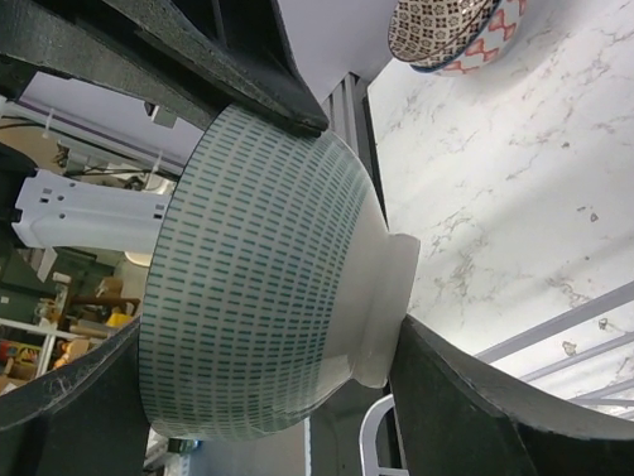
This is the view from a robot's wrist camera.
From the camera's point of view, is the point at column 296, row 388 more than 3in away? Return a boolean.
True
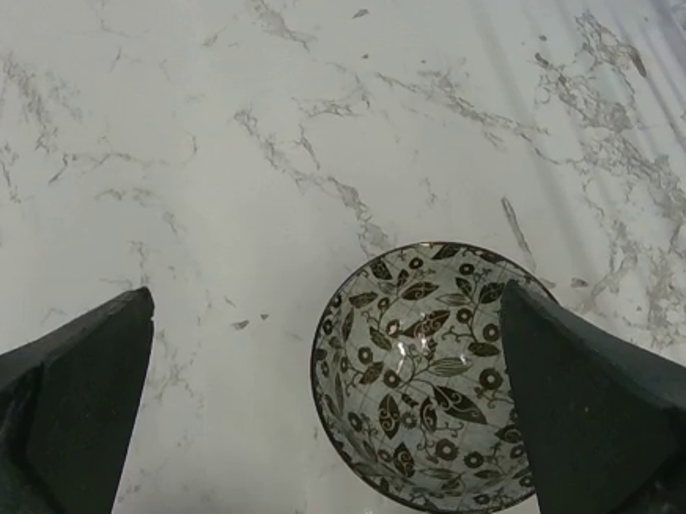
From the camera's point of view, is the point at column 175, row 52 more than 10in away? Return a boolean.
True
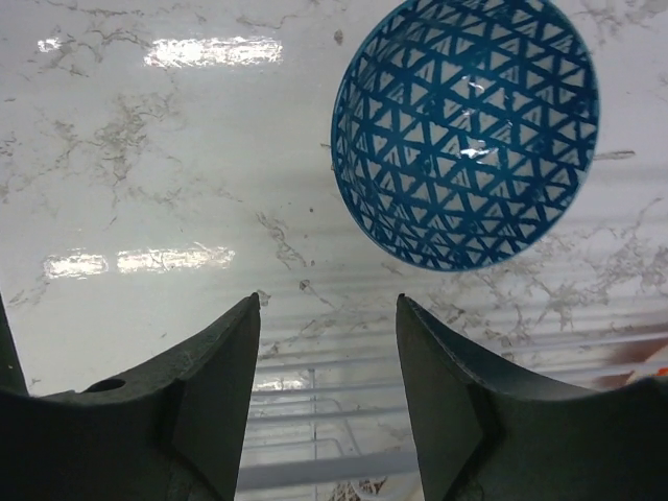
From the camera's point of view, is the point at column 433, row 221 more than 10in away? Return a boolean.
False
